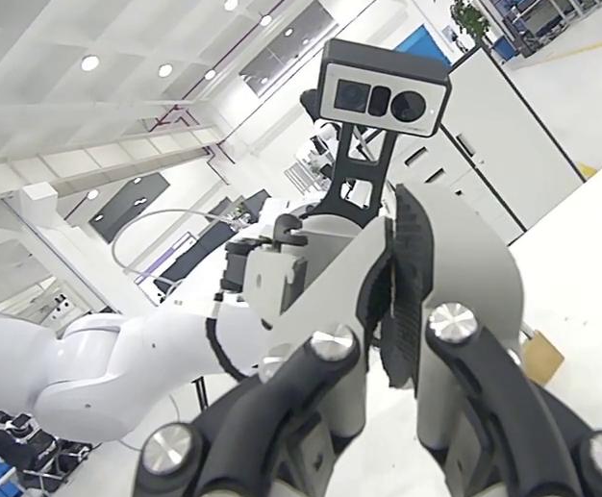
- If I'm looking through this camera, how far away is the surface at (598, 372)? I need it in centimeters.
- 29.1cm.
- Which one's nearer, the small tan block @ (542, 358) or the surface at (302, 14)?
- The small tan block @ (542, 358).
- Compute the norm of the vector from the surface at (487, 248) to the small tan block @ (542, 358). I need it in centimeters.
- 28.0cm.
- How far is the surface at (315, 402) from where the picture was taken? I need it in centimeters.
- 8.2cm.
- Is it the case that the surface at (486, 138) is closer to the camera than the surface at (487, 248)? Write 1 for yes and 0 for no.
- 0
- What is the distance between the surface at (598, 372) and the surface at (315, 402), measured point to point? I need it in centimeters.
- 29.6cm.
